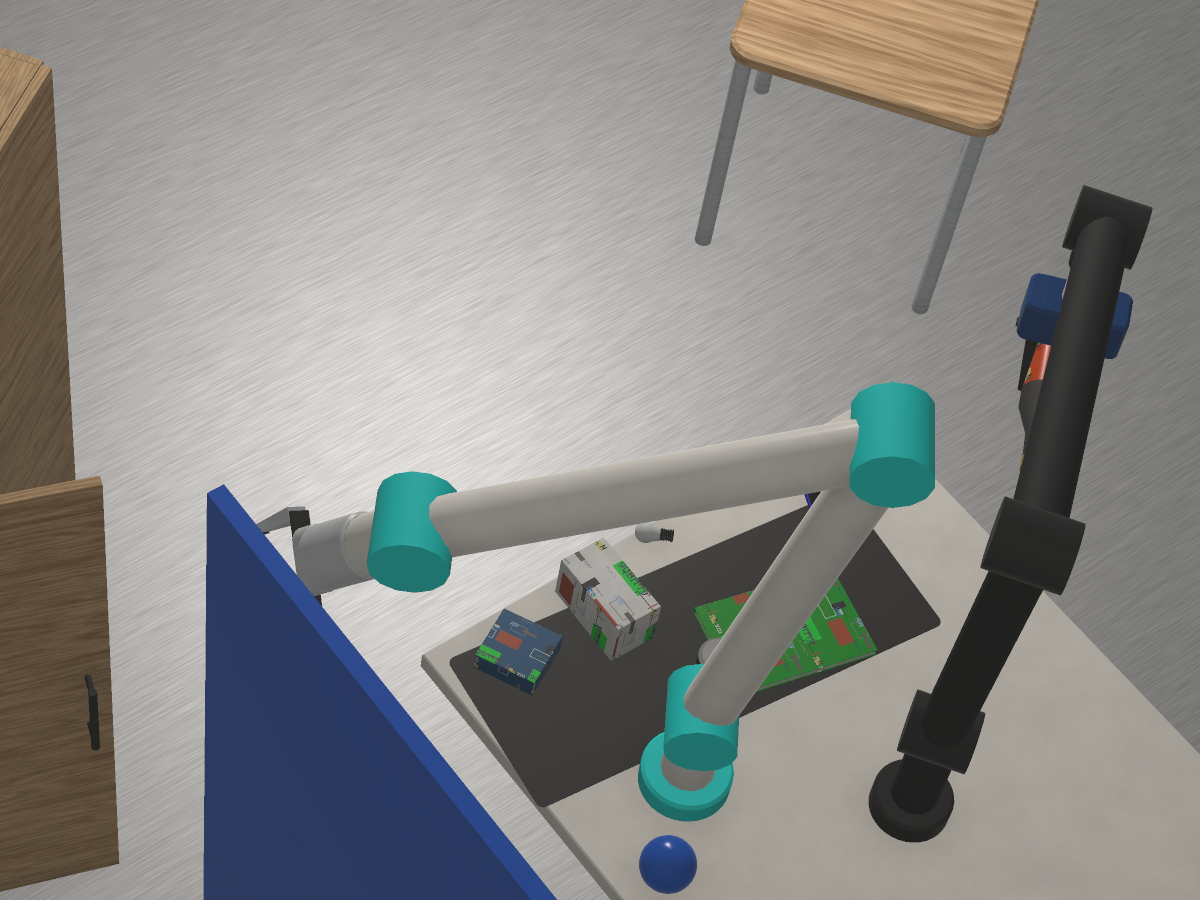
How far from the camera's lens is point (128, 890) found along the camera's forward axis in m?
3.76

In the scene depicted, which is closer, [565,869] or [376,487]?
[565,869]

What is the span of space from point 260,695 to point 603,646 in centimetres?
57.3

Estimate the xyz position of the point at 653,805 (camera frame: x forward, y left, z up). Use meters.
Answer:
(3.189, -0.062, -0.415)

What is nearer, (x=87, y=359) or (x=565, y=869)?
(x=565, y=869)

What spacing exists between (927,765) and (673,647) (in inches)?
14.97

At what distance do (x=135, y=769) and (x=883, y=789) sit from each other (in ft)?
3.92

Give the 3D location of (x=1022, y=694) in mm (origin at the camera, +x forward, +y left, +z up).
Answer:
(3357, -519, -300)

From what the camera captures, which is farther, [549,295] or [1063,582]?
[549,295]

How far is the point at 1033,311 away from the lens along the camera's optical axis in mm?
3178

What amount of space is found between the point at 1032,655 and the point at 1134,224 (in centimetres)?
62.2

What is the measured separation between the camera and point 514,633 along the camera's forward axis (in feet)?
10.77

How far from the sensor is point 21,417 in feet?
12.34

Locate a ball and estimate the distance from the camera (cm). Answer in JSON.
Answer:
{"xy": [668, 864], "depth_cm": 308.8}

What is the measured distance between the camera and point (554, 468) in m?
4.28

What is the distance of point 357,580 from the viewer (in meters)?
2.81

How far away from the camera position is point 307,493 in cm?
419.1

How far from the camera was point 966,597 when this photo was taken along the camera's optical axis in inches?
135.15
